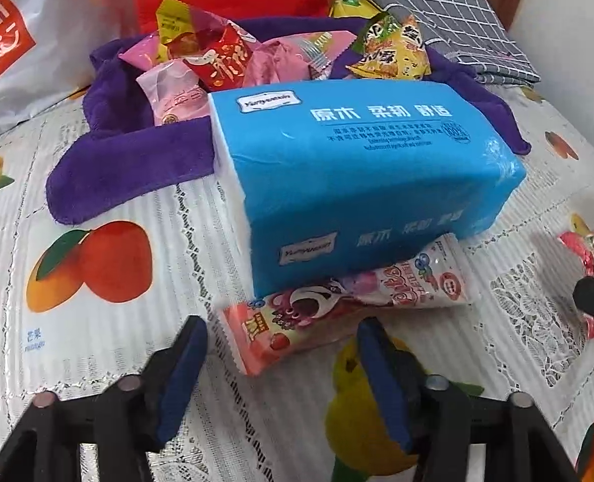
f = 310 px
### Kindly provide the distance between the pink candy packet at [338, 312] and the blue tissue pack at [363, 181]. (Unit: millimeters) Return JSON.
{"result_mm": 49}

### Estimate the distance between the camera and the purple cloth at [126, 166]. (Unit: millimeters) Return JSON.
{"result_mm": 150}

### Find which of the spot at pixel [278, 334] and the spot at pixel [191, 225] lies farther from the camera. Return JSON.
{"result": "spot at pixel [191, 225]"}

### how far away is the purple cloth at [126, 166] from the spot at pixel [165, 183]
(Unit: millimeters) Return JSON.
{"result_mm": 27}

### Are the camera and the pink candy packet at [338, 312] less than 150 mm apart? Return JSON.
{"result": true}

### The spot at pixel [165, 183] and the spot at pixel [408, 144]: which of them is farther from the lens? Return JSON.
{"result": "spot at pixel [165, 183]"}

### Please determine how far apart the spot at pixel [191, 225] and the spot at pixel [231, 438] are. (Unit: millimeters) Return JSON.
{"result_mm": 107}

